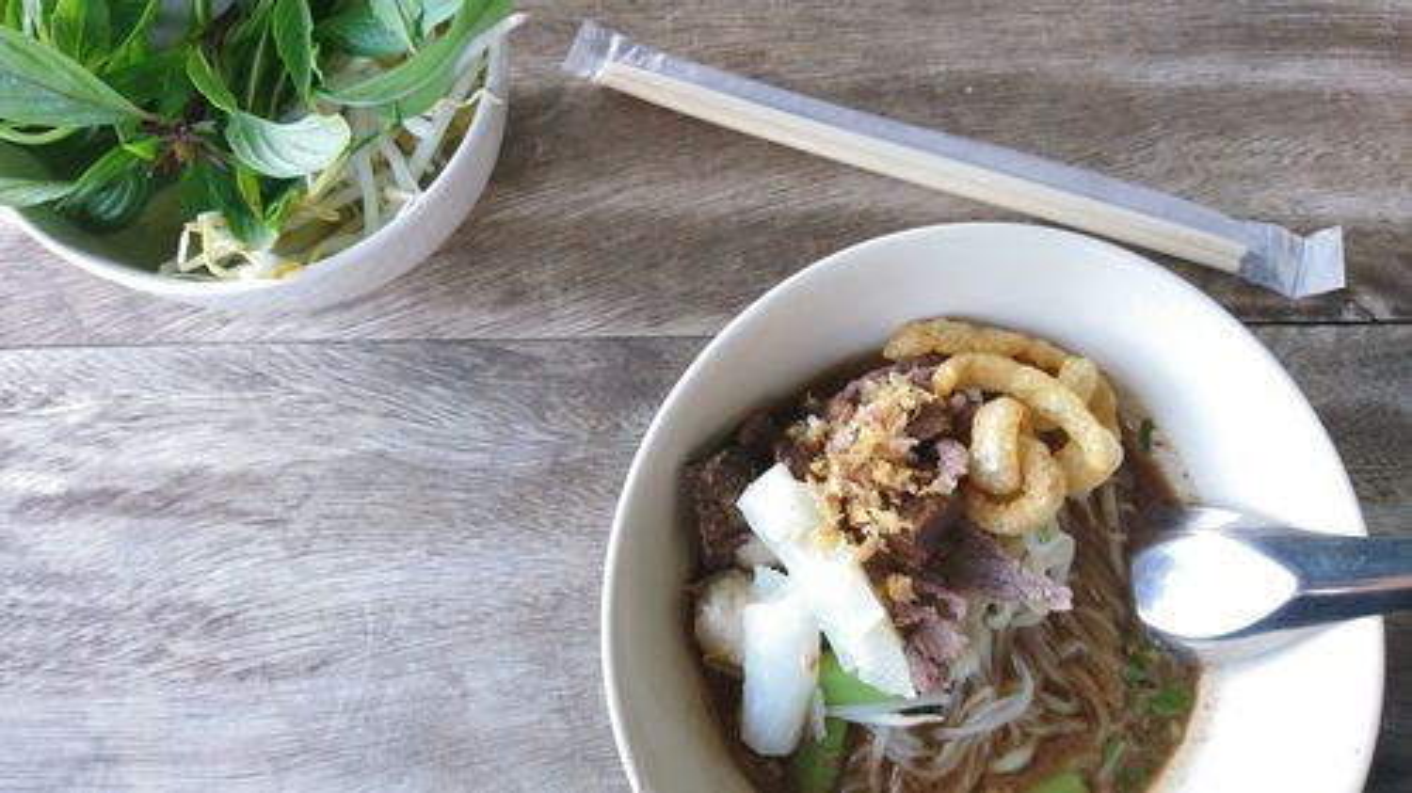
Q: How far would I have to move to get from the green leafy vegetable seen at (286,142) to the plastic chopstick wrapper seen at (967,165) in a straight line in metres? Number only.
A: 0.204
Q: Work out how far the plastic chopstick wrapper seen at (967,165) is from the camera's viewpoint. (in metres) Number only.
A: 0.645
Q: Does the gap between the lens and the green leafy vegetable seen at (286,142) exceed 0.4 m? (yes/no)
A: Yes.
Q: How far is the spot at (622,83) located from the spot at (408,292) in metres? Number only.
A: 0.091
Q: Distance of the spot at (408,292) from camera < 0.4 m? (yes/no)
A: No.
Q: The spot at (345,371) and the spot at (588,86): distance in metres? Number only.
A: 0.114
